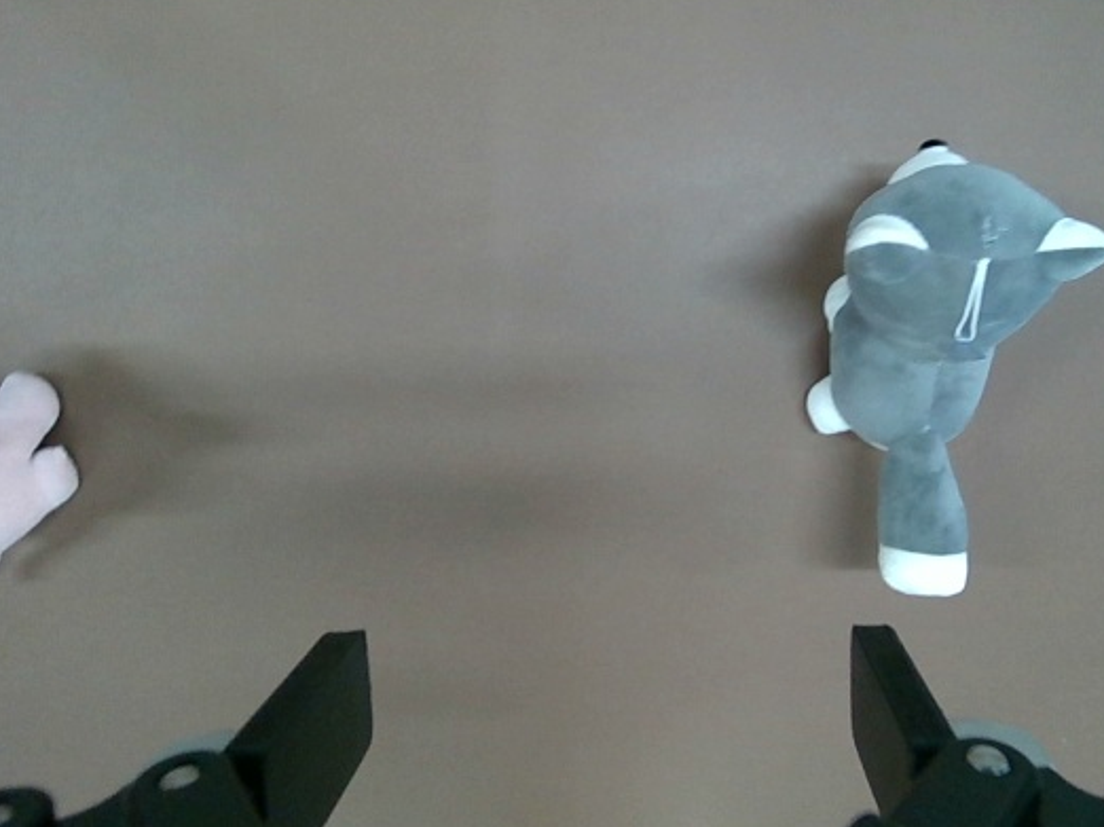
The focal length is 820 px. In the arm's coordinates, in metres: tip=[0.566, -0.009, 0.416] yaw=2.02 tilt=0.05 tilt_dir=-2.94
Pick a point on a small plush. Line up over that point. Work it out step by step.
Small plush: at (959, 250)
Spot straight below the gripper: (637, 389)
Error right in the image ≈ 0.170 m
Error up in the image ≈ 0.089 m
Image right, in the arm's axes = (cos(yaw), sin(yaw)) = (cos(2.02), sin(2.02)) = (-0.434, 0.901)
Image up, in the arm's axes = (-sin(yaw), cos(yaw)) = (-0.901, -0.434)
Move = error right × image right + error up × image up = 0.170 × (-0.434, 0.901) + 0.089 × (-0.901, -0.434) = (-0.154, 0.115) m
Goal = tip + move = (0.566, -0.009) + (-0.154, 0.115) = (0.412, 0.106) m
Length of the move = √((-0.154)² + 0.115²) = 0.192 m
Lined up before the move (within 0.02 m)? 0.192 ≥ 0.02, so no
